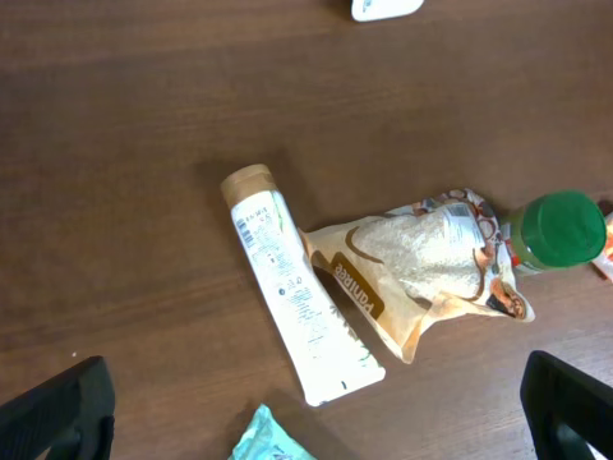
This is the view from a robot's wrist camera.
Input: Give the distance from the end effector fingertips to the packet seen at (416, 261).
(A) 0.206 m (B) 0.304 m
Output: (B)
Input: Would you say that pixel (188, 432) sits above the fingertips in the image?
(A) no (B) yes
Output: (A)
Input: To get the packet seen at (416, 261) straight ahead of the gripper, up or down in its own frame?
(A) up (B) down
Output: (B)
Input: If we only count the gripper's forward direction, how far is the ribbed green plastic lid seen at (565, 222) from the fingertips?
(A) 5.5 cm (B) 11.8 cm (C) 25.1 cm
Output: (C)
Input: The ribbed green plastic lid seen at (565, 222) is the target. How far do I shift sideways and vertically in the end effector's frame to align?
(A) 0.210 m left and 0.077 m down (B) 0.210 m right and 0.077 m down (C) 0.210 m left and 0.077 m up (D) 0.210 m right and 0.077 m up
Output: (B)
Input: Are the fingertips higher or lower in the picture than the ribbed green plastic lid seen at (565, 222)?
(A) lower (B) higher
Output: (A)
